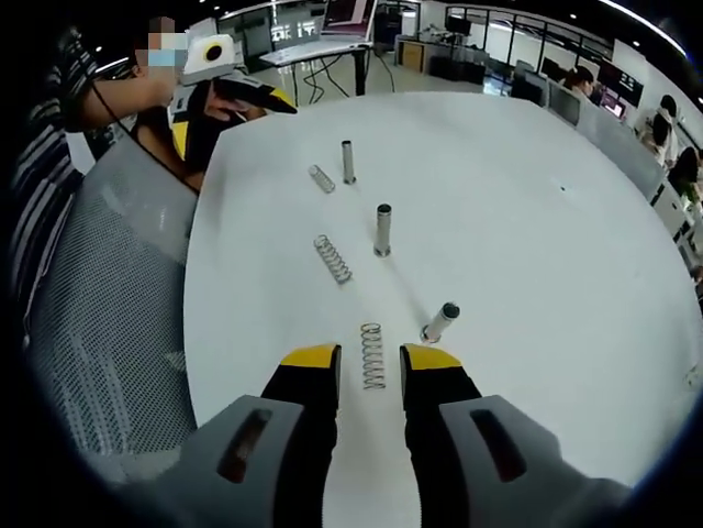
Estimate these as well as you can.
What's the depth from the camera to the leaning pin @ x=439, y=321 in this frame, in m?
0.134 m
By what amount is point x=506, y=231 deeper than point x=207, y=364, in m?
0.082 m
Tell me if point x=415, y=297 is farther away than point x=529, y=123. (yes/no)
no
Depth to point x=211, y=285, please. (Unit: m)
0.202 m
